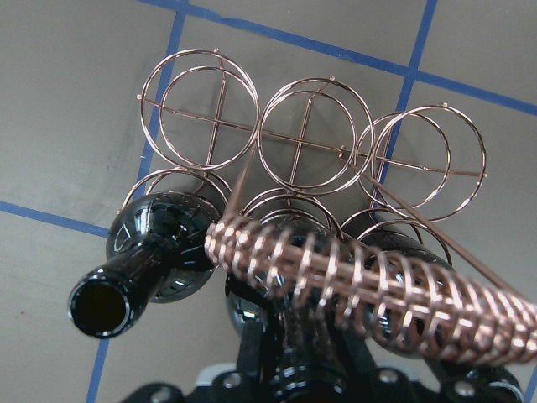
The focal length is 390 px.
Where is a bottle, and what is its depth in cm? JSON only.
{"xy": [157, 262], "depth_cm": 18.7}
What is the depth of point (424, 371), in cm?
42.9
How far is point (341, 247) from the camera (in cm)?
9.1
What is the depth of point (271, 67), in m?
0.39
